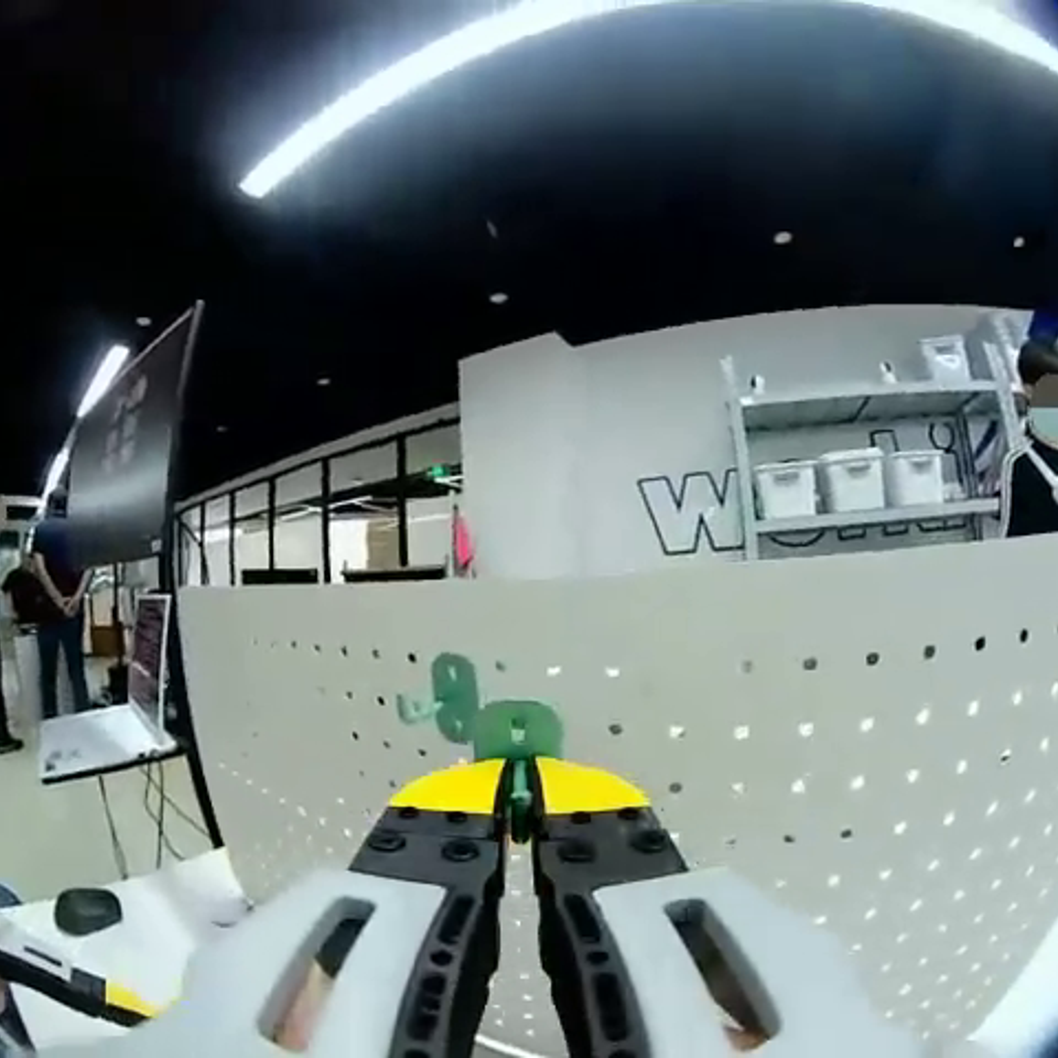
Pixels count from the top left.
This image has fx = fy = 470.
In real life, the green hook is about 2.4 centimetres long.
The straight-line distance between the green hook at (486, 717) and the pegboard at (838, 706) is 13.1 centimetres.
